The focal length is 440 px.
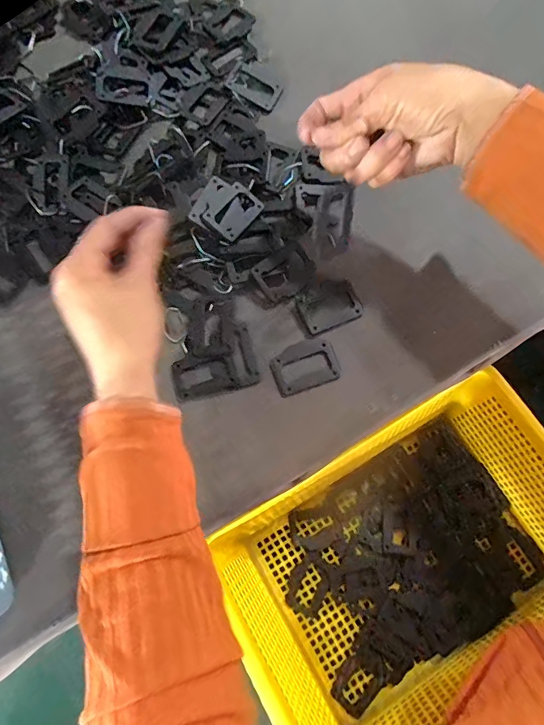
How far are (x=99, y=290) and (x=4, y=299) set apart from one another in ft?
0.587

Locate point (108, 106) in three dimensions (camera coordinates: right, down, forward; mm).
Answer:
(-150, -236, 411)

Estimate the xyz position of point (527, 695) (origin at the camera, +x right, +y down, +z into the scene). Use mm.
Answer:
(132, 171, 226)

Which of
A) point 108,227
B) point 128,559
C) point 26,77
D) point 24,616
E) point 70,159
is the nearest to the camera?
point 128,559

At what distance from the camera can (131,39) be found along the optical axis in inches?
16.74

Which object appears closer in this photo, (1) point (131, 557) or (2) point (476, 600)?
(1) point (131, 557)

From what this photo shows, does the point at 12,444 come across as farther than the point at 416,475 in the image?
No

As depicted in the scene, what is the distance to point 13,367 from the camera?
37.5 cm

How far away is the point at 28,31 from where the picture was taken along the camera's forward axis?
464 millimetres

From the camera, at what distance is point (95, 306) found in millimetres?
266

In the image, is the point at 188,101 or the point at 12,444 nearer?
the point at 12,444

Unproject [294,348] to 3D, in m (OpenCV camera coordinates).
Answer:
(0.019, -0.012, 0.367)

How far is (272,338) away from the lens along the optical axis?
369mm

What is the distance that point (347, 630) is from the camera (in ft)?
1.397

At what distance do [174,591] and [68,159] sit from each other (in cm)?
36.9

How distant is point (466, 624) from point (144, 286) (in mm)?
419

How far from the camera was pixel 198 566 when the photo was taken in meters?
0.266

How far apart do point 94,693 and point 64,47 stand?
1.806ft

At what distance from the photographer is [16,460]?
0.355 m

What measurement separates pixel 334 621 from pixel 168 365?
29.4 centimetres

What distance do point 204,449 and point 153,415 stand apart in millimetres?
85

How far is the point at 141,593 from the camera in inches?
9.40

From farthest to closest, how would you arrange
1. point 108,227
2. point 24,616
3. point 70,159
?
1. point 70,159
2. point 24,616
3. point 108,227
